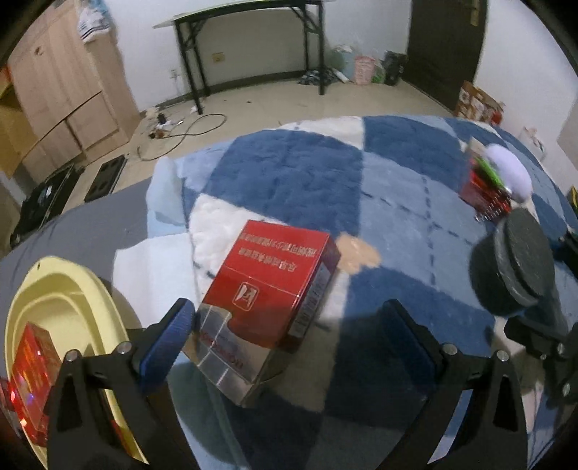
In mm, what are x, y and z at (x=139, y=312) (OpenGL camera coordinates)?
(-97, -49, -119)

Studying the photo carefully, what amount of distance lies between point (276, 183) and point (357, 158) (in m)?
0.069

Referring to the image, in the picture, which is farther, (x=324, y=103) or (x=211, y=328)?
(x=324, y=103)

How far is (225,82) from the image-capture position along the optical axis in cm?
131.8

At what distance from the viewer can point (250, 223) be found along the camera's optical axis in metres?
0.123

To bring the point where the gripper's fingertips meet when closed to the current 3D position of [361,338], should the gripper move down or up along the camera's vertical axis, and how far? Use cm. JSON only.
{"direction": "down", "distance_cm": 2.0}

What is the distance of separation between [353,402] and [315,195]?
13.2cm

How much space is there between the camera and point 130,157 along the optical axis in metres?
0.984

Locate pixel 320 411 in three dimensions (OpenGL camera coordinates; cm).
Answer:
(1.8, -9.1, -8.9)

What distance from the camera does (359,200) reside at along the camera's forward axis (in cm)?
14.7

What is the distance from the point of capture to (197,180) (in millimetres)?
166

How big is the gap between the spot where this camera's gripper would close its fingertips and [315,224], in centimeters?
4.8

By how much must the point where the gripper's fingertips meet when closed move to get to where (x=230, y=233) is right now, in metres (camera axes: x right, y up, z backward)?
(-0.035, 0.038, -0.011)

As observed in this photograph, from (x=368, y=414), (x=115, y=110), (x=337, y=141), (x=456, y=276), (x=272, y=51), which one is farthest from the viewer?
(x=272, y=51)

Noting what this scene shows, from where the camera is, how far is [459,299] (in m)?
0.108

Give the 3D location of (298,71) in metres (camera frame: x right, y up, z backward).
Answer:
(0.102, 1.291, -1.373)

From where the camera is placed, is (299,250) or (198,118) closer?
(299,250)

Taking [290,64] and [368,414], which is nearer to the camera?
[368,414]

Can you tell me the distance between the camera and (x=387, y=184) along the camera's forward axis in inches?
5.98

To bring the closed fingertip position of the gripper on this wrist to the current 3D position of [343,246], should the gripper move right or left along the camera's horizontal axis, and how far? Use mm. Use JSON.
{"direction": "right", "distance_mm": 35}

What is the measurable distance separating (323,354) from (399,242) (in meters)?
0.083

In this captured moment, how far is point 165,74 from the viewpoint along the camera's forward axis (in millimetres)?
1118

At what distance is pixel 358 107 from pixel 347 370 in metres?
1.387

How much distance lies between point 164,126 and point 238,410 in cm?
144.1

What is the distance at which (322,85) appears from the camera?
115.7 centimetres

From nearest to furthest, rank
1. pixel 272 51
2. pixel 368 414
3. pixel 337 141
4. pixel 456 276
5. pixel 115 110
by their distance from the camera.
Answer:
pixel 368 414 → pixel 456 276 → pixel 337 141 → pixel 115 110 → pixel 272 51

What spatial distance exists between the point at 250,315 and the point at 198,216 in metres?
0.087
